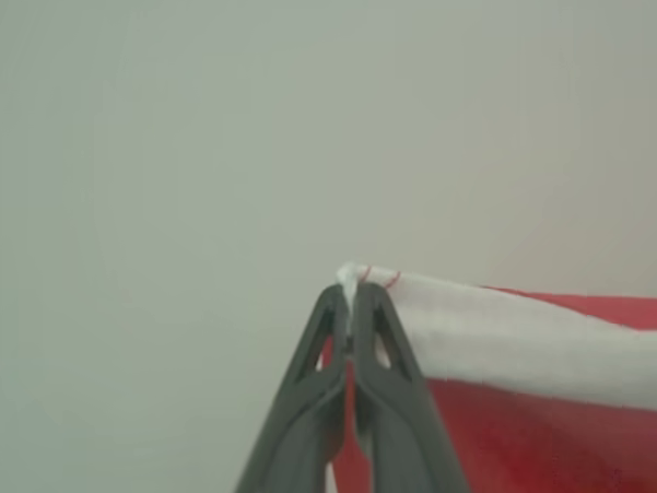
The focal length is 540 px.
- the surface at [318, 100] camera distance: 35.0 centimetres
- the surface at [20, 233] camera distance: 26.4 centimetres
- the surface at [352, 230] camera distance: 35.5 centimetres
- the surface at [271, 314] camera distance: 34.2 centimetres
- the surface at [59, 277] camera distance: 27.3 centimetres
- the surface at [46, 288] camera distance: 26.9 centimetres
